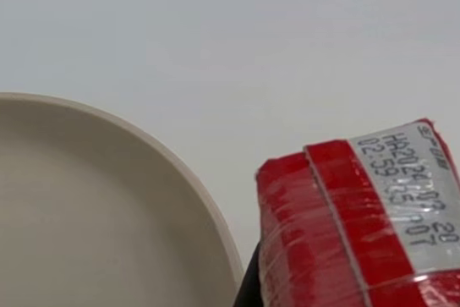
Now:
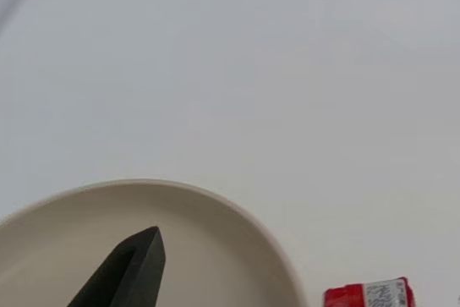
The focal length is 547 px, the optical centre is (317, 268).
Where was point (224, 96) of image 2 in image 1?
[112, 1]
